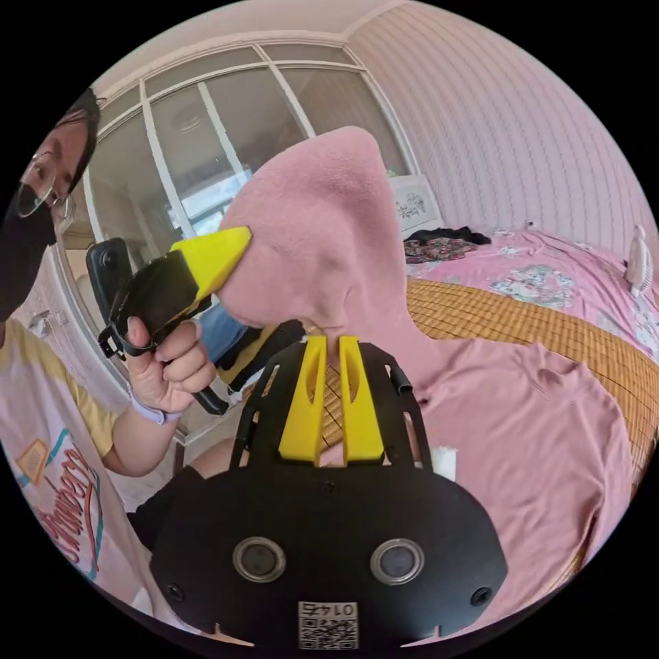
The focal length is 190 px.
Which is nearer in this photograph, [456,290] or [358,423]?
[358,423]

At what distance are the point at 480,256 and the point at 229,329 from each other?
3.616 feet

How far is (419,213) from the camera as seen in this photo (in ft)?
4.20

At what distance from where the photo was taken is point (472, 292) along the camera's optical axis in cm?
54.3

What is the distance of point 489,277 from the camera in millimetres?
572

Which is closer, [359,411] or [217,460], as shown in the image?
[359,411]

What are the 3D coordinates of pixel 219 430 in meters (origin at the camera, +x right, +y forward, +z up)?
(-0.872, 1.253, -0.728)

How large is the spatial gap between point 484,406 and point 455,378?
0.08 m

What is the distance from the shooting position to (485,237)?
883mm

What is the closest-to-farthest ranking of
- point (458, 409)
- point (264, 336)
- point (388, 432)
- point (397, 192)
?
point (388, 432), point (458, 409), point (264, 336), point (397, 192)

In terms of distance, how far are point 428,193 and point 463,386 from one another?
5.795ft

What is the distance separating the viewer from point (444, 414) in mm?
291

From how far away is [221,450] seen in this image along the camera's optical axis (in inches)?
13.36

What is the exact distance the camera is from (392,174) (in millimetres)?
1255

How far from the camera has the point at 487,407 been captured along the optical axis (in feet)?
0.85

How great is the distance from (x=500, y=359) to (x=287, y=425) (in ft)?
1.43

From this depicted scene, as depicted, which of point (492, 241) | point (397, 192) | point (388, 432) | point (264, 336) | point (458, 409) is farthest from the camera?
point (397, 192)

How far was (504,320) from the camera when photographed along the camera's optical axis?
39.4 centimetres

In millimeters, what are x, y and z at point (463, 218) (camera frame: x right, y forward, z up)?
(1135, 1246, 1016)

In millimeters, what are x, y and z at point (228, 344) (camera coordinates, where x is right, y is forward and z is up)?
(-276, 479, -22)

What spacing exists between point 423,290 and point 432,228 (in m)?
1.11

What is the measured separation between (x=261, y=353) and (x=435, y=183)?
1.91m

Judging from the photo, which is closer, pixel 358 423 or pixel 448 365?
pixel 358 423
